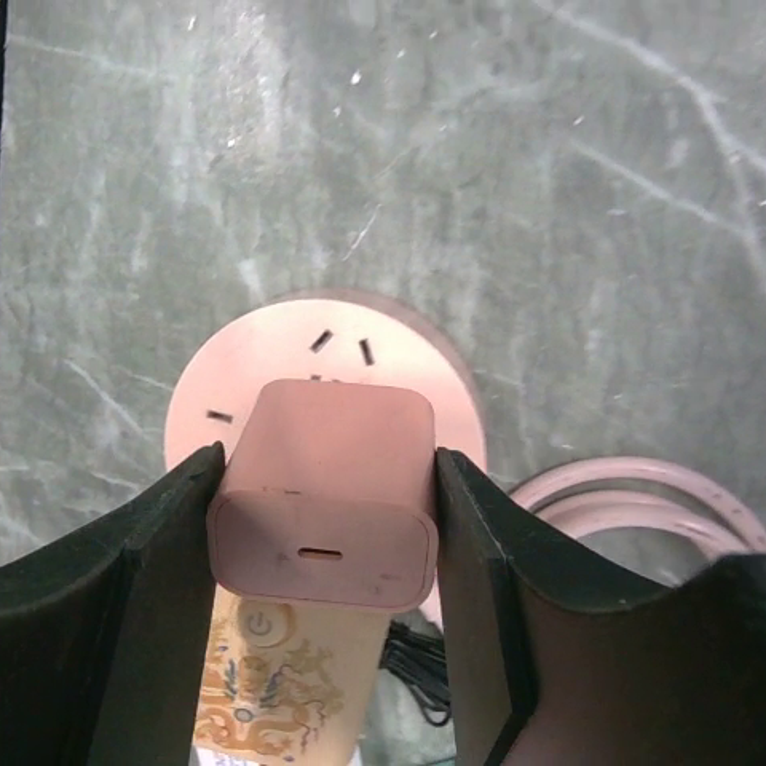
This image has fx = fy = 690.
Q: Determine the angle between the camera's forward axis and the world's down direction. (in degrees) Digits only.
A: 15
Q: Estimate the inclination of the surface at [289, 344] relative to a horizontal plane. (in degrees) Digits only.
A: 14
